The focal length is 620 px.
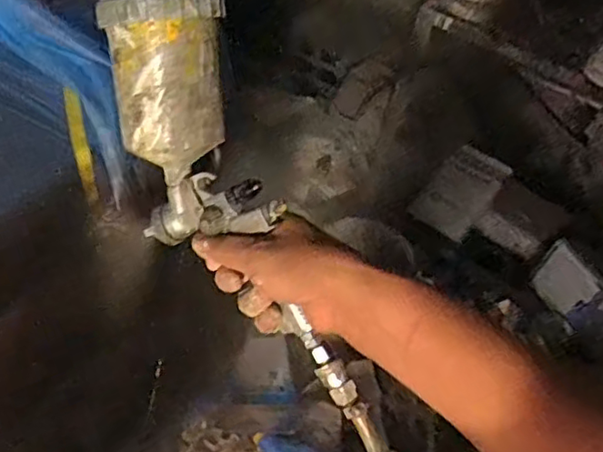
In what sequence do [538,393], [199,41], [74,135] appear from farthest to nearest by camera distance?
[74,135]
[199,41]
[538,393]

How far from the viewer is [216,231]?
1.655ft

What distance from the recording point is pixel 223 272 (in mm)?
510

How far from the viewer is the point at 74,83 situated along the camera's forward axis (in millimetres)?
648

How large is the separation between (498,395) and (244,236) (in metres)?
0.21

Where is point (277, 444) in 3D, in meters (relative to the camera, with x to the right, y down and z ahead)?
(-0.062, 0.521, 1.473)

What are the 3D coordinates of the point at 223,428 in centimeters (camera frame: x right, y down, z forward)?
(-19.5, 49.5, 148.8)

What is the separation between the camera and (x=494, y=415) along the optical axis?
421 mm

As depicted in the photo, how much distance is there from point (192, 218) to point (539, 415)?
0.29 m

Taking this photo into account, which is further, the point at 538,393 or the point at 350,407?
the point at 350,407

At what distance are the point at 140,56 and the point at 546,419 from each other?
1.213 feet

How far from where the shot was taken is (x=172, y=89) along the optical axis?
473 millimetres

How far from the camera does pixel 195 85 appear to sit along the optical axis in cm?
48.1

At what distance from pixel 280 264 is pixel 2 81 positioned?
402 mm

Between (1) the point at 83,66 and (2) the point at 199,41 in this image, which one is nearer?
(2) the point at 199,41

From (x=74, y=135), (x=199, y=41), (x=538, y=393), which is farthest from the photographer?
(x=74, y=135)

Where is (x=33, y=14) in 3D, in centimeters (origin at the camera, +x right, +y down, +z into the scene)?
(-30.7, -24.2, 67.9)

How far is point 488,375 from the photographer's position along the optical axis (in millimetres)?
417

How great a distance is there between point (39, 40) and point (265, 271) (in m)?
0.41

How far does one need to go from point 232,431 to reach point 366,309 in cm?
114.6

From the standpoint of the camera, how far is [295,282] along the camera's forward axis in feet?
1.54

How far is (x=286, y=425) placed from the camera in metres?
1.48
